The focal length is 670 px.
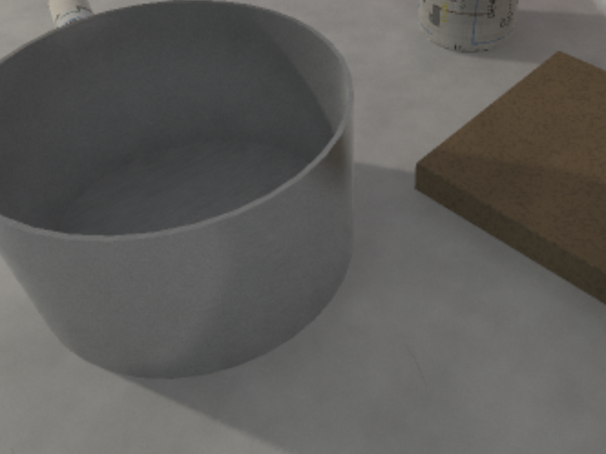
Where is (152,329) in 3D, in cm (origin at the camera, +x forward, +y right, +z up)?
(34.2, -7.1, -4.8)

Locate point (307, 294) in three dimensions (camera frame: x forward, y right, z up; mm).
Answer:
(372, 3, -36)

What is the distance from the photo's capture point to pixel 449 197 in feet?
1.422

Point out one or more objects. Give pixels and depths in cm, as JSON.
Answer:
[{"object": "box", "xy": [601, 183], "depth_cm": 41.2}, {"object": "pot", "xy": [148, 163], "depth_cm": 49.2}]

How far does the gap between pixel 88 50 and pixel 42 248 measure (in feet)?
0.559

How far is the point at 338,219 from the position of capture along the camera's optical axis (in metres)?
0.365

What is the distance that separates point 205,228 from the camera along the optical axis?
29.5 cm

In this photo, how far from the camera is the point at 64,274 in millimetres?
318

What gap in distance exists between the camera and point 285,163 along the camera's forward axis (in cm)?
48.1

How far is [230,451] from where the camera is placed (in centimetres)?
34.8

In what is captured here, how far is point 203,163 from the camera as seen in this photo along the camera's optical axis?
488 mm

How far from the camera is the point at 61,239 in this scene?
296 mm
